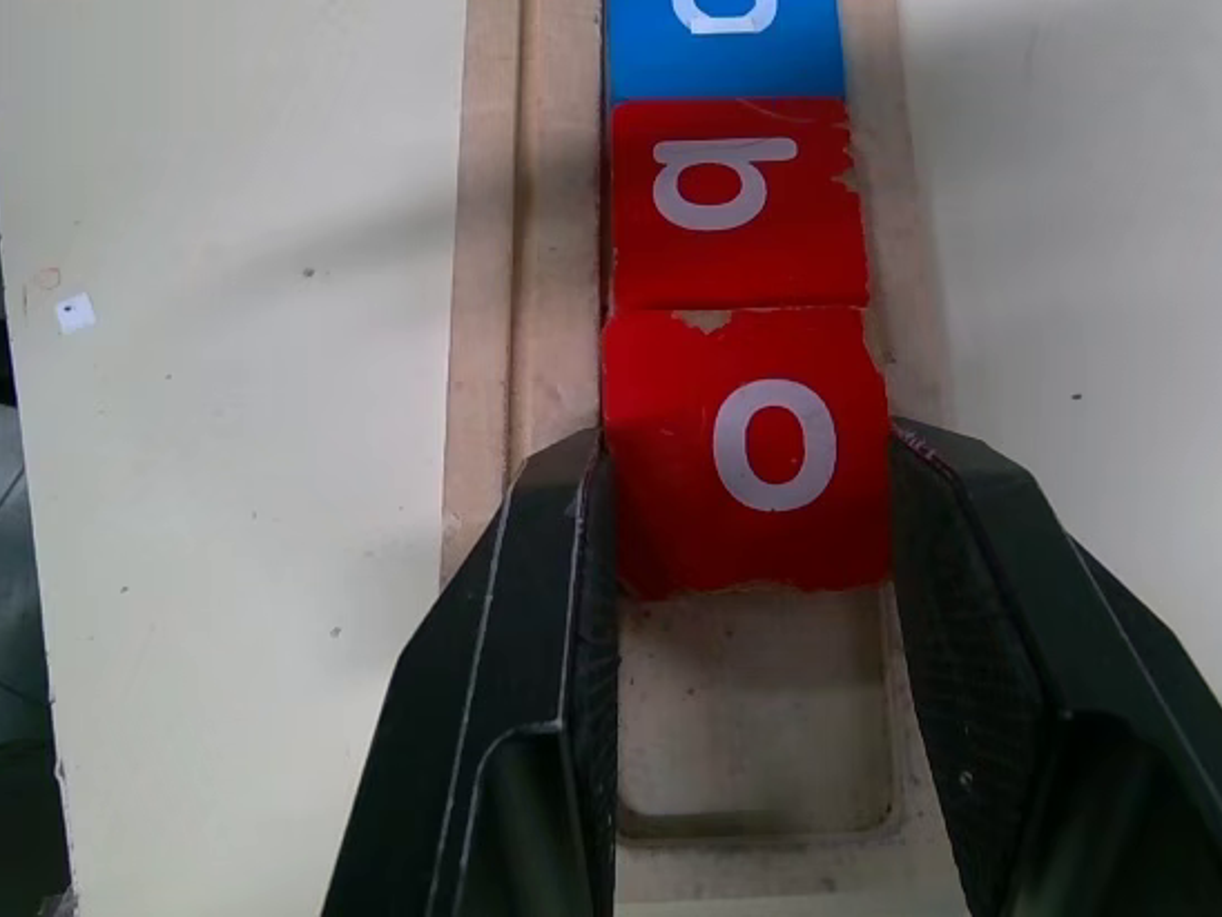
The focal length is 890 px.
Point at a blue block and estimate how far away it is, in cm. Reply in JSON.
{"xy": [692, 47], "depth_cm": 11.6}
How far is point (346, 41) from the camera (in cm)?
12.7
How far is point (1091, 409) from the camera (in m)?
0.115
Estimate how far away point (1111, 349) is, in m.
0.117
